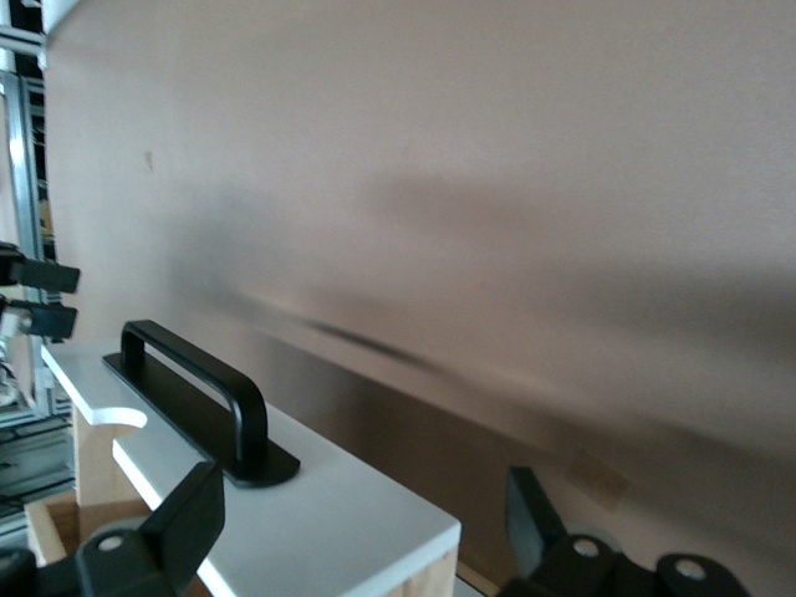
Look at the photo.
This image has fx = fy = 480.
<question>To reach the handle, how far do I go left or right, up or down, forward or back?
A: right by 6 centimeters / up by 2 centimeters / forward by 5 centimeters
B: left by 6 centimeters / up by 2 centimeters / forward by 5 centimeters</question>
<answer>B</answer>
